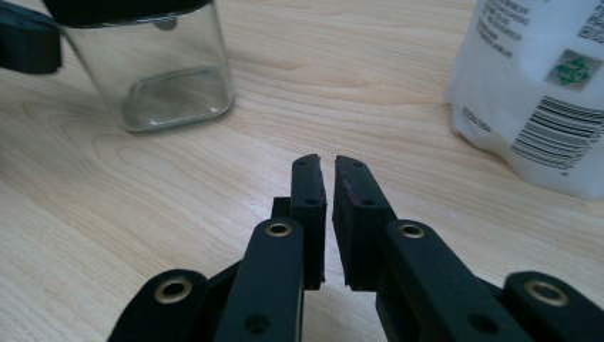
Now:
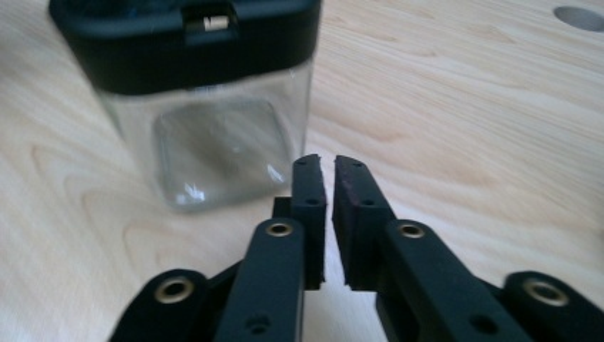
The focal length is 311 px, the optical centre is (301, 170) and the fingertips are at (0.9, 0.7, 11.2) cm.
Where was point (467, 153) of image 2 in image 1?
[354, 69]
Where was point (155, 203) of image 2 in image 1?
[115, 124]
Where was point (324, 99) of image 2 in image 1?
[246, 50]
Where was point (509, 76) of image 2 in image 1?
[397, 20]
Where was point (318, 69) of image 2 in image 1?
[244, 32]
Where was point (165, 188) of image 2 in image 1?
[125, 115]
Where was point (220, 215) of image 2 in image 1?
[165, 136]
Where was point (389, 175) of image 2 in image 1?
[290, 88]
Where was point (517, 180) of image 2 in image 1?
[389, 81]
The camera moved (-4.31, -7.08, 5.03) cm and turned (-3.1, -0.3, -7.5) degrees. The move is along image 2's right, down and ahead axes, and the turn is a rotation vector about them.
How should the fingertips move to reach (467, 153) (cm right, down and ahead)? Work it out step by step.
Same point in image 1: (354, 69)
Lens distortion: small
Corrected for the turn = (354, 69) rotated by (3.1, 0.3, 7.5) degrees = (371, 58)
Shift in x = 371 - 467 = -96 px
Pixels from centre = 371 - 301 = 70 px
Depth = (focal length * move right - pixels from centre * move ahead) / shift = (311 * (-4.31) - 70 * 5.03) / (-96) = (-1340.41 - 352.1) / (-96) = -1692.51 / (-96) = 17.6 cm
Right of the camera = (x - centre x) * depth / focal length = (467 - 301) * 17.6 / 311 = 9.4 cm
Down from the camera = (y - centre y) * depth / focal length = (153 - 170) * 17.6 / 311 = -1.0 cm
From the fingertips = (right, down, depth) - fingertips = (9.4, -1.0, 17.6) - (0.9, 0.7, 11.2) = (8.5, -1.7, 6.4) cm
Would closing now pinch that exact spot? no
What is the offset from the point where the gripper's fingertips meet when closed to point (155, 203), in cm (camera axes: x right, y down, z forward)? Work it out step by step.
Same point in image 1: (115, 124)
Lens distortion: small
Corrected for the turn = (115, 124) rotated by (3.1, 0.3, 7.5) degrees = (124, 83)
Shift in y = 83 - 203 = -120 px
Pixels from centre = 83 - 170 = -87 px
Depth = (focal length * move down - pixels from centre * move ahead) / shift = (311 * (-7.08) - (-87) * 5.03) / (-120) = (-2201.88 - (-437.61)) / (-120) = -1764.27 / (-120) = 14.7 cm
Right of the camera = (x - centre x) * depth / focal length = (155 - 301) * 14.7 / 311 = -6.9 cm
Down from the camera = (y - centre y) * depth / focal length = (203 - 170) * 14.7 / 311 = 1.6 cm
From the fingertips = (right, down, depth) - fingertips = (-6.9, 1.6, 14.7) - (0.9, 0.7, 11.2) = (-7.8, 0.9, 3.5) cm
Would closing now pinch that exact spot? no
